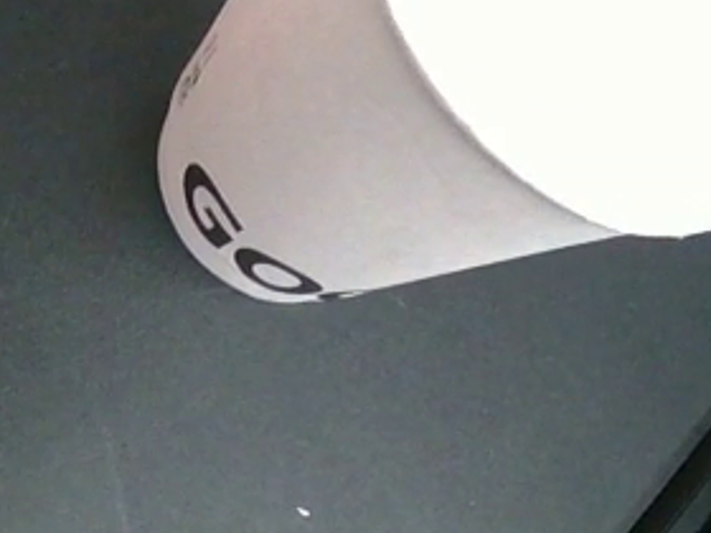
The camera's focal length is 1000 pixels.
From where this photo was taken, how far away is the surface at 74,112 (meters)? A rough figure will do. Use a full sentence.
In camera coordinates, the surface at 74,112 has a depth of 0.22 m.

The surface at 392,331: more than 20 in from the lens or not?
no

